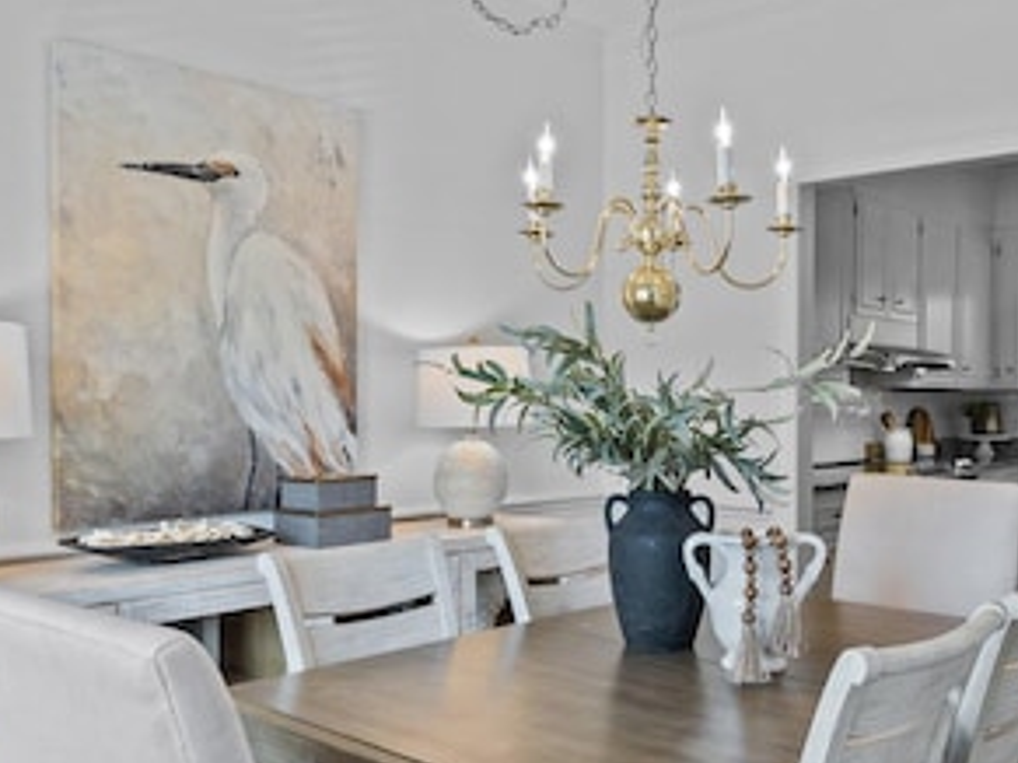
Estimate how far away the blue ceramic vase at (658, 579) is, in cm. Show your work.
Edges: (658, 485), (658, 653)
Real size ≈ 32.6 cm
Apparent size = 653 − 485 = 168 px
Focal length ≈ 1140 px
Depth = focal length × real size / apparent size = 1140 × 32.6 / 168 = 221.2 cm
